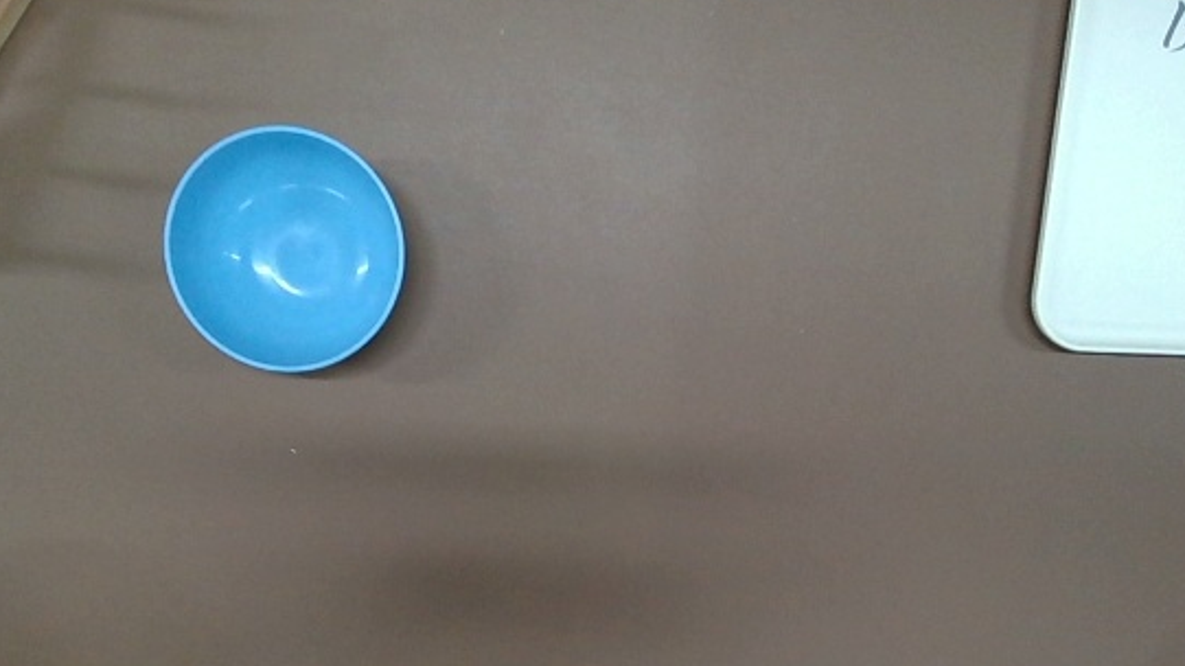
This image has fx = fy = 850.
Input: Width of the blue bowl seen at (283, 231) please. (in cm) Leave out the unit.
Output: 13.3
